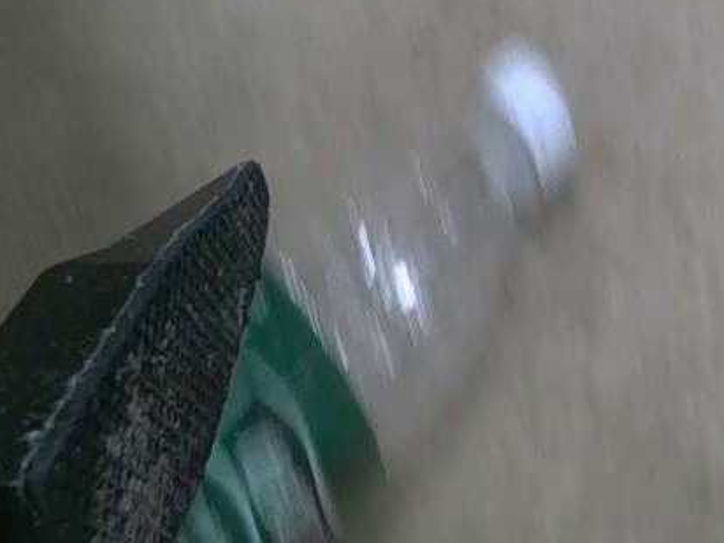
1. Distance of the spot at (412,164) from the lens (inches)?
10.9
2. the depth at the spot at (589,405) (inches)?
10.1
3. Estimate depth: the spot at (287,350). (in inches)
8.0
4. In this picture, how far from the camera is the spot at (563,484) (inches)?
9.9
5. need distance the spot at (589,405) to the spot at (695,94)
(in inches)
3.5
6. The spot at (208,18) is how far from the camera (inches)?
11.6
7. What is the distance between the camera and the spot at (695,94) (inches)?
10.8
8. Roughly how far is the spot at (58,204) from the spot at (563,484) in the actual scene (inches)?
6.5
